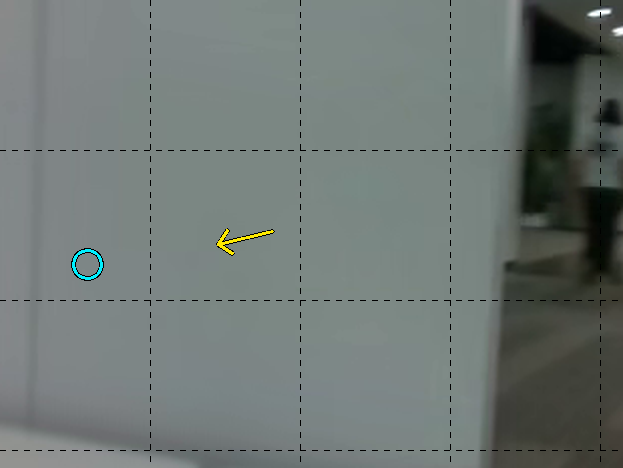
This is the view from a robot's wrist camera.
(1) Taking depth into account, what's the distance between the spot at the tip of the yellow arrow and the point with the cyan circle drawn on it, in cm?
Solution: 12.0 centimeters.
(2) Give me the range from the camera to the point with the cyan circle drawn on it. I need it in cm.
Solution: 99.8 centimeters.
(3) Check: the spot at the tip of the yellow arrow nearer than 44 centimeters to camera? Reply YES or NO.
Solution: NO.
